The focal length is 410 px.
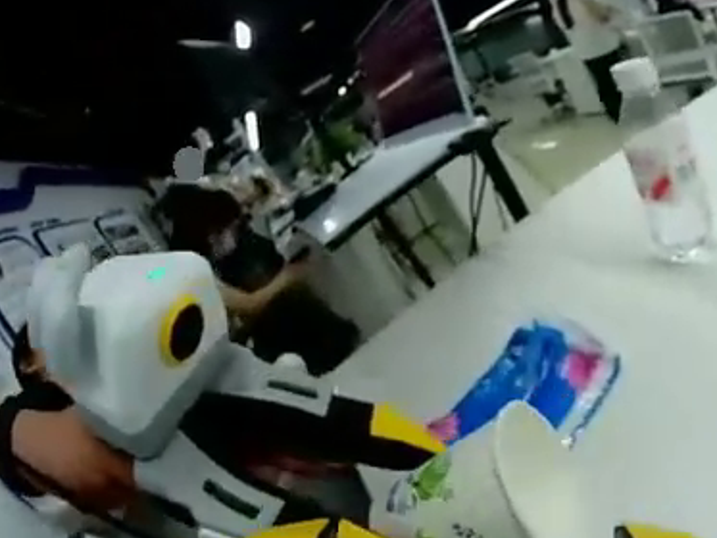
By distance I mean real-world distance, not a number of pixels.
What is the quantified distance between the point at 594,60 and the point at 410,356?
3.38 meters

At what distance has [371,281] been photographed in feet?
5.09

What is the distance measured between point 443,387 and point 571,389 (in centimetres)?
12.5

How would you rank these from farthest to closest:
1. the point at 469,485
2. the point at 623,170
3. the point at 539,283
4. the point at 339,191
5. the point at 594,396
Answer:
the point at 339,191
the point at 623,170
the point at 539,283
the point at 594,396
the point at 469,485

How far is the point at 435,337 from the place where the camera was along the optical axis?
16.59 inches

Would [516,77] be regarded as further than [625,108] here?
Yes

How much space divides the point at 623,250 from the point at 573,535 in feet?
1.03

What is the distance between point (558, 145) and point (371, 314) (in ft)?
8.48

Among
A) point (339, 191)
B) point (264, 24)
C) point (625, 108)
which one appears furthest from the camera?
point (264, 24)

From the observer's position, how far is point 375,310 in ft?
5.09

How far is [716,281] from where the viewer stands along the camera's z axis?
22.9 cm

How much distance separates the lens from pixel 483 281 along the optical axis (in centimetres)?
45.4

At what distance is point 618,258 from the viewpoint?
33.4cm

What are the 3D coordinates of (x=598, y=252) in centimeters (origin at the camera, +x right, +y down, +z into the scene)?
(23.9, -2.4, 36.2)

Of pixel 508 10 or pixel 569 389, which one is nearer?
pixel 569 389

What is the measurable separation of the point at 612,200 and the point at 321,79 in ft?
14.96

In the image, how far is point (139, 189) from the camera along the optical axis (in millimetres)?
4056

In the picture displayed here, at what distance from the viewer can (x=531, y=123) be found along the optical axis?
3.91 metres

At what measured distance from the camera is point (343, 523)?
13.4cm

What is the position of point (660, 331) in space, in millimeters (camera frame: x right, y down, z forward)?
(214, 39, 232)

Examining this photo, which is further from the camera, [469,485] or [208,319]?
[208,319]

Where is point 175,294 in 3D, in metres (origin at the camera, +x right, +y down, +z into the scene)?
(-0.069, 0.007, 0.143)
